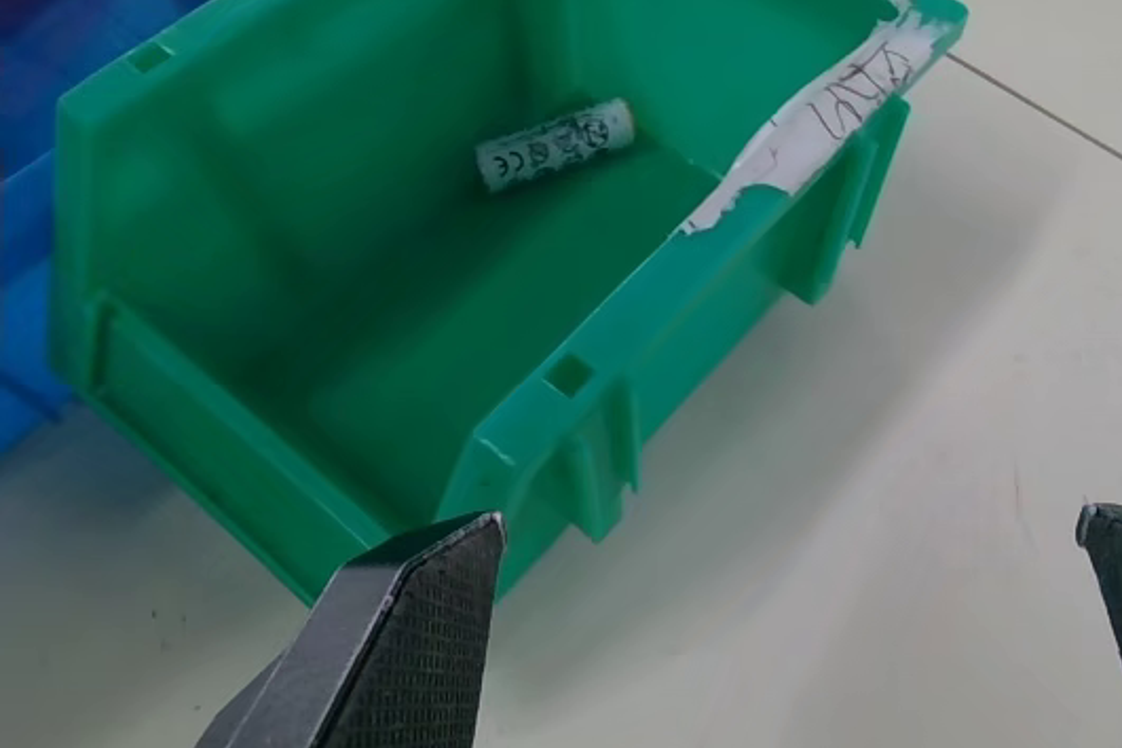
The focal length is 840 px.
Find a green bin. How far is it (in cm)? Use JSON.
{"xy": [529, 400], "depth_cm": 15.4}
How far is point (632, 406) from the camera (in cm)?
17.1
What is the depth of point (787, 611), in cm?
20.4
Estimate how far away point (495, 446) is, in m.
0.15
